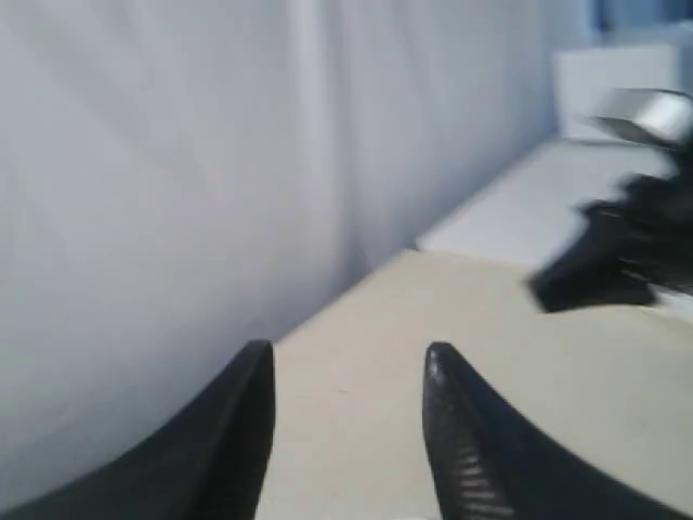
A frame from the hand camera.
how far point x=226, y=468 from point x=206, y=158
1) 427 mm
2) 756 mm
2

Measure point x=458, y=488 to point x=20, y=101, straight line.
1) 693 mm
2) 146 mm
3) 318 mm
1

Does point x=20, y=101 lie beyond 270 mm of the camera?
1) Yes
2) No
1

